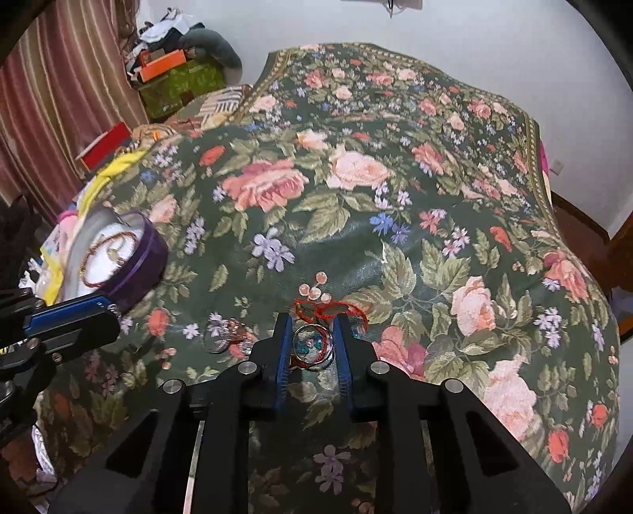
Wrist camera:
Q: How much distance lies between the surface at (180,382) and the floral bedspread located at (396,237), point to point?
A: 13.5 centimeters
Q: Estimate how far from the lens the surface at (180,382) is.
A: 6.7 centimeters
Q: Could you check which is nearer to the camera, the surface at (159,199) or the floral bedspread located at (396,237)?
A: the floral bedspread located at (396,237)
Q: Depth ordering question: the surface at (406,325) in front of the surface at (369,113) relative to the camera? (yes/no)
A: yes
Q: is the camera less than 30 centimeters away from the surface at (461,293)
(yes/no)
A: yes
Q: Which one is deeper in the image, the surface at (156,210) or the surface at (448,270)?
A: the surface at (156,210)
